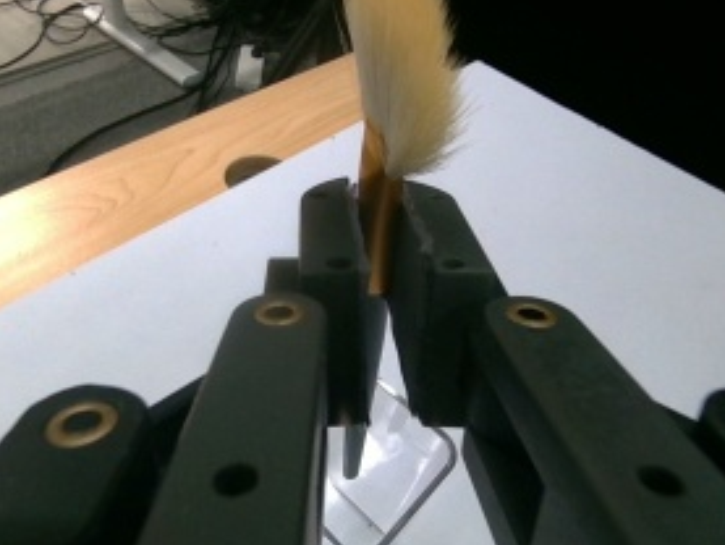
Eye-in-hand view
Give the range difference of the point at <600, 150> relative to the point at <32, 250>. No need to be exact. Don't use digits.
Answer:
thirteen centimetres
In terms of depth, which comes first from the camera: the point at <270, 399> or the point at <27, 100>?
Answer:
the point at <270, 399>
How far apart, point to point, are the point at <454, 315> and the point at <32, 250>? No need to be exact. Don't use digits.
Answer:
thirty-one centimetres
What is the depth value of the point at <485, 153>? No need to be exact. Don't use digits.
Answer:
forty-three centimetres
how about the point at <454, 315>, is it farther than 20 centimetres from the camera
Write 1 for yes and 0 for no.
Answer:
0
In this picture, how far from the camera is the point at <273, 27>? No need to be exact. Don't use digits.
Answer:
one hundred seventy-seven centimetres
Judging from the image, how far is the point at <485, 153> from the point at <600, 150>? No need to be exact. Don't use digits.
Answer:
ten centimetres
